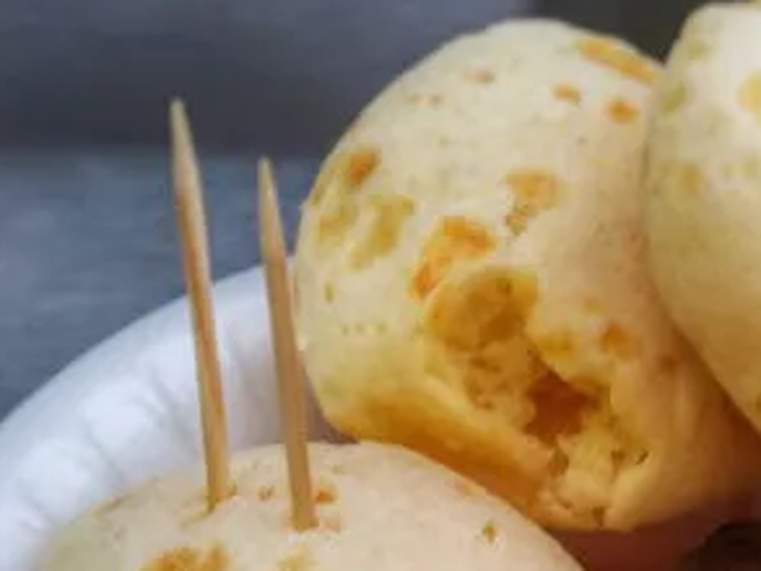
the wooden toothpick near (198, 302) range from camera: 254 millimetres
